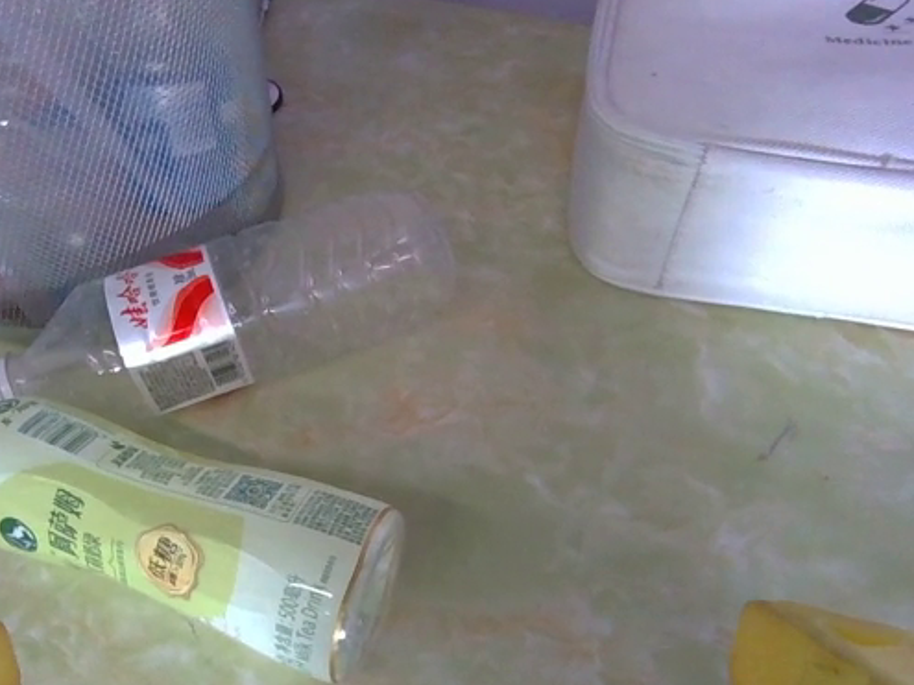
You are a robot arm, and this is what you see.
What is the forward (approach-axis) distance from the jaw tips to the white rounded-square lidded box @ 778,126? 10 inches
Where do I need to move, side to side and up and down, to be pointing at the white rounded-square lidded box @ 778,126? 7 inches right, 1 inch up
